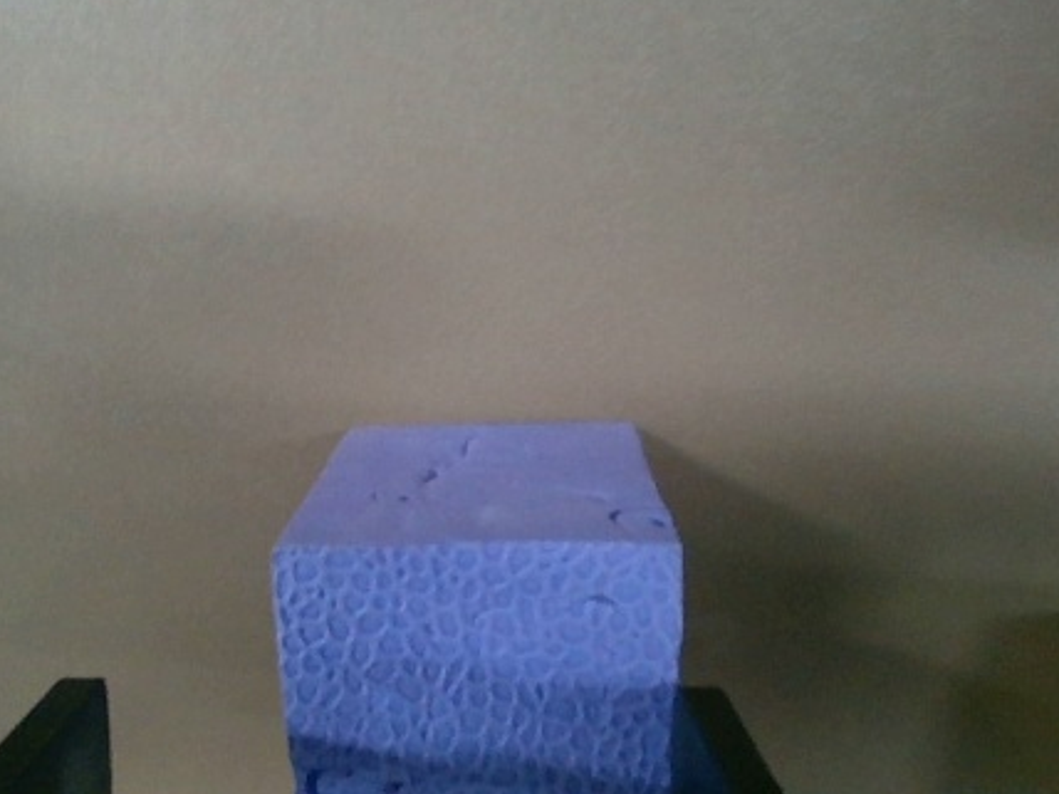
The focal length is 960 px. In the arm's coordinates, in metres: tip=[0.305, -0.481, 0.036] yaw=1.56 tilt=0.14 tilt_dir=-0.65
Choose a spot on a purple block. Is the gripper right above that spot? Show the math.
Purple block: pixel (483, 622)
Spot straight below the gripper: (392, 733)
Error right in the image ≈ 0.017 m
Error up in the image ≈ 0.029 m
Image right, in the arm's axes = (cos(yaw), sin(yaw)) = (cos(1.56), sin(1.56)) = (0.011, 1.000)
Image up, in the arm's axes = (-sin(yaw), cos(yaw)) = (-1.000, 0.011)
Move = error right × image right + error up × image up = 0.017 × (0.011, 1.000) + 0.029 × (-1.000, 0.011) = (-0.029, 0.017) m
Goal = tip + move = (0.305, -0.481) + (-0.029, 0.017) = (0.276, -0.464) m
Length of the move = √((-0.029)² + 0.017²) = 0.034 m
Lined up (within 0.02 m)? 0.034 ≥ 0.02, so no
